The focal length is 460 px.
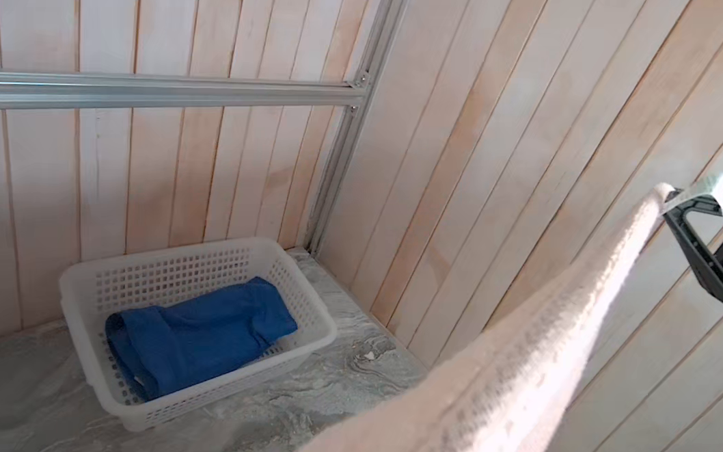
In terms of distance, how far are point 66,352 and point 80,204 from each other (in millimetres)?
209

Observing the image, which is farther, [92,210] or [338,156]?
[338,156]

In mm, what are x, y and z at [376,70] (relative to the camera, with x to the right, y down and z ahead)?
(37, -291, 924)

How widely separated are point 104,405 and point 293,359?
0.280 meters

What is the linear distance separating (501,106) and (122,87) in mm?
572

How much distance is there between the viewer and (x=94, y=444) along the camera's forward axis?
65.6 centimetres

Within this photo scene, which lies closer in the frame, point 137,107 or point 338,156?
point 137,107

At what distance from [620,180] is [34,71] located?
792 mm

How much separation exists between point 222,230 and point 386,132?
37.4 centimetres

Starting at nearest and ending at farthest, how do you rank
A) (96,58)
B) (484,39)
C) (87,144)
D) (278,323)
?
1. (96,58)
2. (87,144)
3. (484,39)
4. (278,323)

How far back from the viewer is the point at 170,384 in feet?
2.359

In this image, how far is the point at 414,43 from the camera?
0.873m

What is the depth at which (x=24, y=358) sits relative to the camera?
2.359 feet

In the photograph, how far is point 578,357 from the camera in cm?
10.6

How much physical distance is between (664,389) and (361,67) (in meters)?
0.771

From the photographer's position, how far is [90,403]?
0.698 meters

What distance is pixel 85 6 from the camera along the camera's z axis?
585mm

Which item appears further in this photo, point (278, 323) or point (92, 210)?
point (278, 323)

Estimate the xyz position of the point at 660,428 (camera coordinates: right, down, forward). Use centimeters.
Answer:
(49.8, 31.3, 70.1)

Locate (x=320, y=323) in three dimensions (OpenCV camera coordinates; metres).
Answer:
(-0.066, 0.161, 0.823)

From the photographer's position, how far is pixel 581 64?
681mm

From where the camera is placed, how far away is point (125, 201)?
76.8 cm

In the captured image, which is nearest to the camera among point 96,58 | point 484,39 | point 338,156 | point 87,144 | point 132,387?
point 96,58
